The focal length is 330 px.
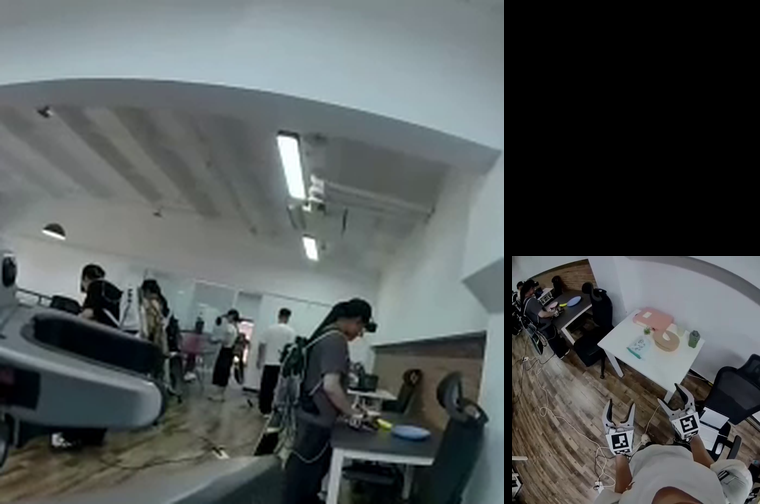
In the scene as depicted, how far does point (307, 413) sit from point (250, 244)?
369.8 centimetres

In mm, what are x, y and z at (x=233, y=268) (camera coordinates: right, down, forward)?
(-284, 246, 5321)

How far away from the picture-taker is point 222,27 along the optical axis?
1.600 metres

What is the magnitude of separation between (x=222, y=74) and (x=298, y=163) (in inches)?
74.15

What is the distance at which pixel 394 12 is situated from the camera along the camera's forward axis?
4.704 ft

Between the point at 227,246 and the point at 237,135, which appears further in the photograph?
the point at 227,246

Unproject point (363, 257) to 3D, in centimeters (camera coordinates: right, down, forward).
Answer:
(164.5, 5.7, 481.2)

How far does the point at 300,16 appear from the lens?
60.02 inches

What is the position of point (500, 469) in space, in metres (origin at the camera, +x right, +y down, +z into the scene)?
(0.798, 0.779, 0.751)

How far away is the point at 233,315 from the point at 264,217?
5.094 ft

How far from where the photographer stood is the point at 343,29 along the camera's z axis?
4.748 feet

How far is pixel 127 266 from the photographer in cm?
579.3

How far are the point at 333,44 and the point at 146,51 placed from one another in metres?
0.911

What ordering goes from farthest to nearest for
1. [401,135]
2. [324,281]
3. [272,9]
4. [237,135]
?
1. [324,281]
2. [237,135]
3. [272,9]
4. [401,135]

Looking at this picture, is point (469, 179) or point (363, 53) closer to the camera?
point (363, 53)

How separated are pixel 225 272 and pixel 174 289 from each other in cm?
88.1

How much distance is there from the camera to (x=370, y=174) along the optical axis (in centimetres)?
355.1

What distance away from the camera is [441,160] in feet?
4.338

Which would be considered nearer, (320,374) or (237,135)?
(320,374)

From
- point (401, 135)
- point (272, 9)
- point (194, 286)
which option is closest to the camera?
point (401, 135)

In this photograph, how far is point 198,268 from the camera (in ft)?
17.970

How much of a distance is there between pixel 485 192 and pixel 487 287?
1.458ft

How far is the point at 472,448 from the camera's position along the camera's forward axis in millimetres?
744
